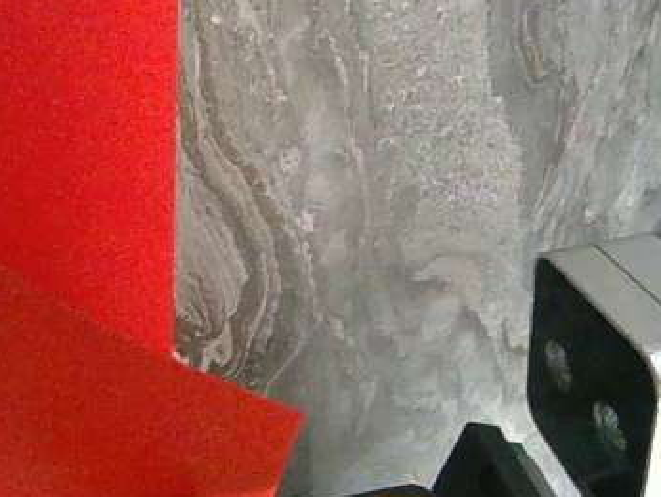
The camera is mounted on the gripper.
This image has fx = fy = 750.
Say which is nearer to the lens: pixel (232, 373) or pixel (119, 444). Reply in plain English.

In this photo, of pixel (232, 373) and pixel (119, 444), the one closer to the camera is pixel (119, 444).

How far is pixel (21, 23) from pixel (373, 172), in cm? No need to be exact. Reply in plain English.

Pixel (373, 172) lies at a distance from pixel (21, 23) of about 10cm.

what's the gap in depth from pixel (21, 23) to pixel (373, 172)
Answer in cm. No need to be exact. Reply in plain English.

With pixel (21, 23) set to zero depth, pixel (373, 172) sits at 8cm.

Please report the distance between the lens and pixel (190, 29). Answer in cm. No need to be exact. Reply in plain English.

Relative to the camera, pixel (190, 29) sits at a depth of 12cm.

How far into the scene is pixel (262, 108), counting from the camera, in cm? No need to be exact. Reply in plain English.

The distance between the lens and pixel (262, 108) is 13cm.

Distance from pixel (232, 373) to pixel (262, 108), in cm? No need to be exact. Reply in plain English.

The straight-line distance between pixel (262, 108) and pixel (232, 373) is 5cm.

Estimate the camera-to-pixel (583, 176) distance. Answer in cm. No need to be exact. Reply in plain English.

From the lens, pixel (583, 176) is about 30cm away.

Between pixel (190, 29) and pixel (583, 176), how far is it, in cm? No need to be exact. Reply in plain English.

Going straight from pixel (583, 176) to pixel (190, 29) covers 22cm.

